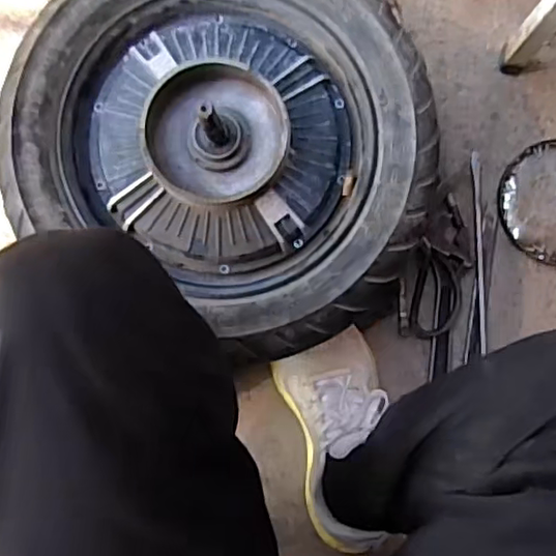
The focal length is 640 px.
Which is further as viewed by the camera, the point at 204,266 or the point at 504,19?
the point at 504,19

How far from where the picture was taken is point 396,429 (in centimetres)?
51.0

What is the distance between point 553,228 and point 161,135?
1.490 ft

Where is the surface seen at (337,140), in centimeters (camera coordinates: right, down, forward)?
(5.3, -11.9, 55.2)

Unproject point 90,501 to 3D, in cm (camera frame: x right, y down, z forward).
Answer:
(-10.3, 12.5, 36.6)

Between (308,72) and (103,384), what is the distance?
0.327 m

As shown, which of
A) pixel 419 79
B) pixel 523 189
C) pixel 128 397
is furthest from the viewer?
pixel 523 189

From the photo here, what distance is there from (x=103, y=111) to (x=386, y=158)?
246 mm

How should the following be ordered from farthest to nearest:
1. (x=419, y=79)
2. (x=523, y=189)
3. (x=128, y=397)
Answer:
(x=523, y=189) → (x=419, y=79) → (x=128, y=397)

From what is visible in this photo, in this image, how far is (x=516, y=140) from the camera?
2.410ft

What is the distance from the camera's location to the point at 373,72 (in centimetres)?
54.9

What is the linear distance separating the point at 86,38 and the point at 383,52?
25.2cm

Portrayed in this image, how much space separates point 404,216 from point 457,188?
0.216 meters

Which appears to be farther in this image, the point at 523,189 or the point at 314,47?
the point at 523,189

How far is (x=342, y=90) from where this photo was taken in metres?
0.569

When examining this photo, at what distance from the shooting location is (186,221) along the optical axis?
0.550m

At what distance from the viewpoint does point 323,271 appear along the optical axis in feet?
1.775

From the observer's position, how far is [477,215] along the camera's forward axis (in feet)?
2.379

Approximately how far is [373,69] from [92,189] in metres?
0.265

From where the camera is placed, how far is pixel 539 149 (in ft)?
2.400

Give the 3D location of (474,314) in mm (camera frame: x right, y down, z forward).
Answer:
(226, 41, 711)

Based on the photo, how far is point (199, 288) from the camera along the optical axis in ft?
1.833
